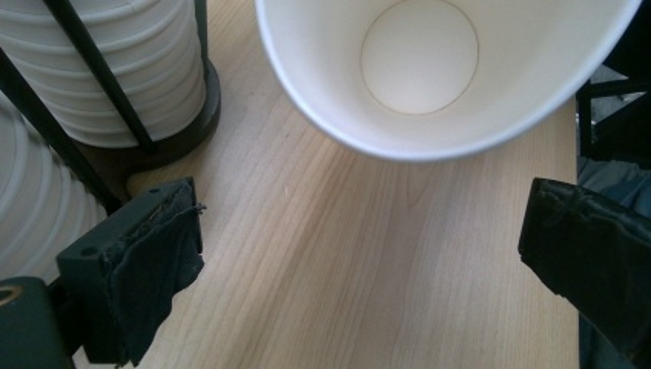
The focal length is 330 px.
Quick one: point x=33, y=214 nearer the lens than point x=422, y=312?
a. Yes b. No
a
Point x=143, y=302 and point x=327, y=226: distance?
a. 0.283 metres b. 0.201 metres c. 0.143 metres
c
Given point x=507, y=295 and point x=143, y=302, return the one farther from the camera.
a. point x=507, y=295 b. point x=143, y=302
a
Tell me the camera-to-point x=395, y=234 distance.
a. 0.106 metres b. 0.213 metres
b
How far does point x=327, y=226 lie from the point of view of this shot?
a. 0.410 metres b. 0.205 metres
b
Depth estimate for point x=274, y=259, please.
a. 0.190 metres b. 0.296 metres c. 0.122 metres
a
